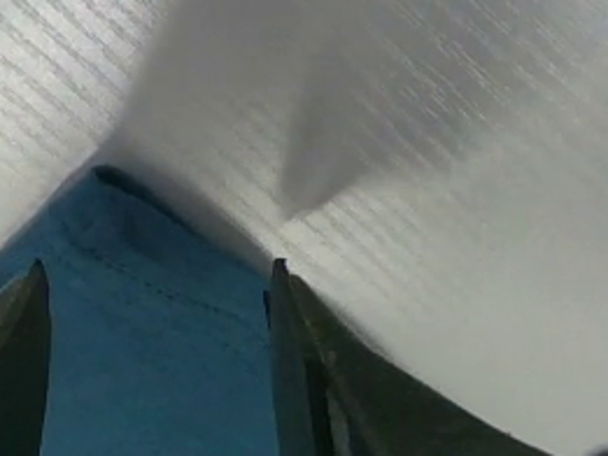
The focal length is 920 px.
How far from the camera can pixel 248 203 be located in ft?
0.539

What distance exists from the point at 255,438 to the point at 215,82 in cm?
8.3

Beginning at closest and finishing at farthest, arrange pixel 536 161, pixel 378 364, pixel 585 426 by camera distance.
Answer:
pixel 378 364 < pixel 536 161 < pixel 585 426

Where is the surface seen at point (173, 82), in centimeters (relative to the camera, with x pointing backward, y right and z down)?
(-15.1, -2.2, -2.4)

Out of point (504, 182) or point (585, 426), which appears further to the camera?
point (585, 426)

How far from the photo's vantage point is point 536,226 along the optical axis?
0.164 meters

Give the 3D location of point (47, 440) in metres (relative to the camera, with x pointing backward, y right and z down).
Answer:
(-0.203, -0.058, 0.048)

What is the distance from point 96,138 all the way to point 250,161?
2.7 cm

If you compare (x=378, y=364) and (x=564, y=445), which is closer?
(x=378, y=364)

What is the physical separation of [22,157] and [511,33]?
0.086 metres

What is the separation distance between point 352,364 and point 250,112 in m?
0.062

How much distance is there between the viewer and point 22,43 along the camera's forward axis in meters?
0.148

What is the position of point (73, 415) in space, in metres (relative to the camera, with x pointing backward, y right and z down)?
(-0.197, -0.050, 0.041)

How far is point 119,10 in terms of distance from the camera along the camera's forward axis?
0.474 ft

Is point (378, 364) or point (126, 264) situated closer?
point (378, 364)

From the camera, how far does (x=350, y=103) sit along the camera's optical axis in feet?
0.500

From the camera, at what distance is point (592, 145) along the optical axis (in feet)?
0.507

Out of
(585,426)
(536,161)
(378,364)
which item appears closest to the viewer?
(378,364)

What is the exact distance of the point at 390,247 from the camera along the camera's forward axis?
0.168 m

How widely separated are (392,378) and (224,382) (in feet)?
0.304

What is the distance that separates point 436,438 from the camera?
0.084 m

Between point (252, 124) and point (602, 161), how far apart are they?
58mm

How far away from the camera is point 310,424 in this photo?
0.327ft
